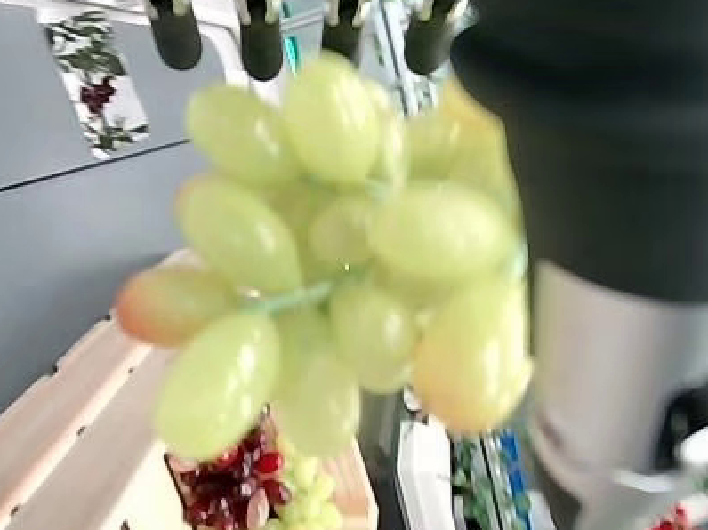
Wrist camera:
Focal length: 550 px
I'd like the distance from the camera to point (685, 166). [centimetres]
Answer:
Depth: 5.8 centimetres.
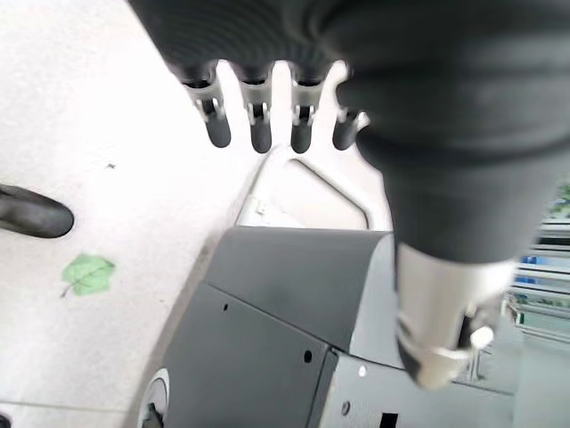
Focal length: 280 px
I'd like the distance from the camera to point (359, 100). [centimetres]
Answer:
Depth: 6.2 centimetres.
